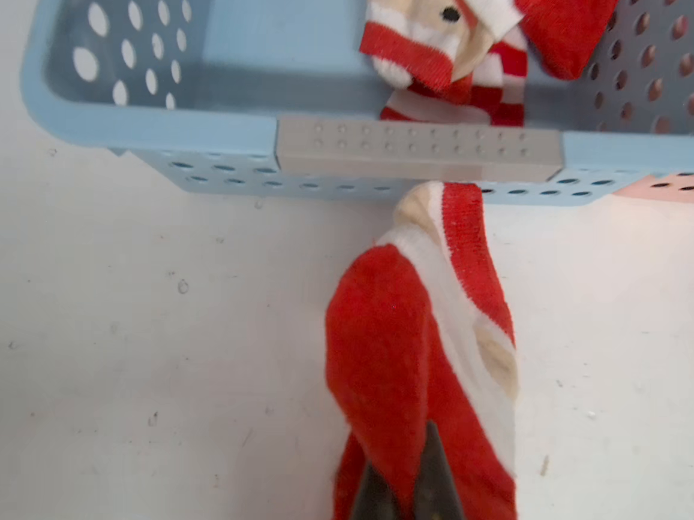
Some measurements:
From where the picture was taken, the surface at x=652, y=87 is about 141 mm away.
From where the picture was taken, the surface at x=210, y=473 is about 172 mm away.
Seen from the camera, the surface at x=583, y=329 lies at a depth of 180 mm.
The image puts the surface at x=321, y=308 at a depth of 182 mm.
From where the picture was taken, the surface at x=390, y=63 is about 175 mm away.
